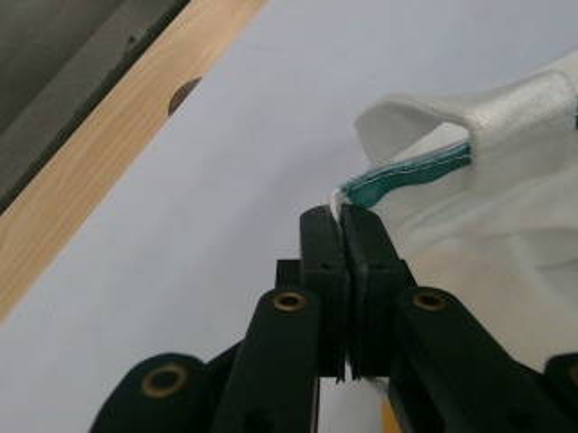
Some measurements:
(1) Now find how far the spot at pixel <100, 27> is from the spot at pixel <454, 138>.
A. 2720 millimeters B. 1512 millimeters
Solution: B
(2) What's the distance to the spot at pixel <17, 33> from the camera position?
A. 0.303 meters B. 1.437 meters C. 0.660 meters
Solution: B
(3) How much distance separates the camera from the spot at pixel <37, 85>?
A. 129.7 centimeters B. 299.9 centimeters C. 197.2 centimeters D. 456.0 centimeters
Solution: A
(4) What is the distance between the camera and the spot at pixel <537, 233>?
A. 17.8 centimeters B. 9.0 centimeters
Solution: A
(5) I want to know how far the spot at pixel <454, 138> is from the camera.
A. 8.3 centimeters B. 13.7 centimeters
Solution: B
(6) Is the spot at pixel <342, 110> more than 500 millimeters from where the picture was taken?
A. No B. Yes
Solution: A
